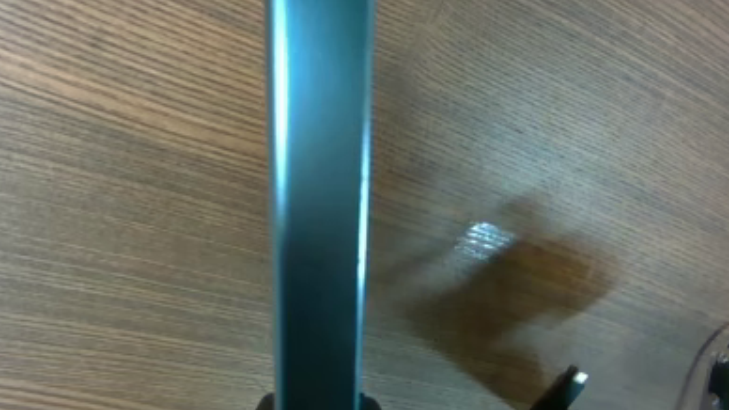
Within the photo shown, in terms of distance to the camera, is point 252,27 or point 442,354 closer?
point 252,27

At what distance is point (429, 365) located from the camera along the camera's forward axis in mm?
324

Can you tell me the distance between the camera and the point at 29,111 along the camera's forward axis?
20.7 centimetres

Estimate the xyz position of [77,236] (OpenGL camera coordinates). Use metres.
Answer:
(-0.112, -0.012, -0.230)

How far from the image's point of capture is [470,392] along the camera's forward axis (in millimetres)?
343

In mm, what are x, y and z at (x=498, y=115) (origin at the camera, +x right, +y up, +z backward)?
(59, 40, -278)

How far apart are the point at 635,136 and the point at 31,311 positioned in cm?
28.9

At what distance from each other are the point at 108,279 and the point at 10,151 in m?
0.063

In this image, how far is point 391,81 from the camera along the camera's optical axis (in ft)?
0.831

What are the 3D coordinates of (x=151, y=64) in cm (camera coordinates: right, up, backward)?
(-7.8, 5.1, -21.7)

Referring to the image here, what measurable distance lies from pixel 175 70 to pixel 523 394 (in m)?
0.266

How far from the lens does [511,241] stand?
0.310 metres

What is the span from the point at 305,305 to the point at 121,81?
0.598 ft

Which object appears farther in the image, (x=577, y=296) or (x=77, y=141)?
(x=577, y=296)

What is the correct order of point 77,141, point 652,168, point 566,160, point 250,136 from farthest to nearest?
point 652,168, point 566,160, point 250,136, point 77,141

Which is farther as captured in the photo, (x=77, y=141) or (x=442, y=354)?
(x=442, y=354)

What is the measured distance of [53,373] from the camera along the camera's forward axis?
0.819ft

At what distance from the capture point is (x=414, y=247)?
11.43 inches

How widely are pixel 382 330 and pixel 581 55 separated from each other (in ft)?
0.519

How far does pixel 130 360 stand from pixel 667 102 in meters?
0.283

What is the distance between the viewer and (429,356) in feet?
1.056

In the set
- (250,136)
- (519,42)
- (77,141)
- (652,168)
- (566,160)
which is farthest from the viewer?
(652,168)

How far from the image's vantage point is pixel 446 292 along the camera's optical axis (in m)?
0.308
